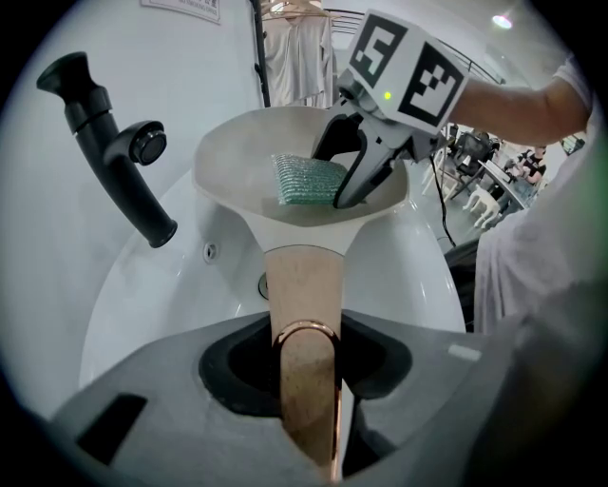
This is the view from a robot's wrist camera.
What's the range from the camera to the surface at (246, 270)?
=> About 0.215 m
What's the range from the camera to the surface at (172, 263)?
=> About 0.127 m
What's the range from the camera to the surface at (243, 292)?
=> About 0.206 m
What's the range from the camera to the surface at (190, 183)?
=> About 0.205 m
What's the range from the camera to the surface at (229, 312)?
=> About 0.179 m
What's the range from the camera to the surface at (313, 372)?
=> About 0.063 m
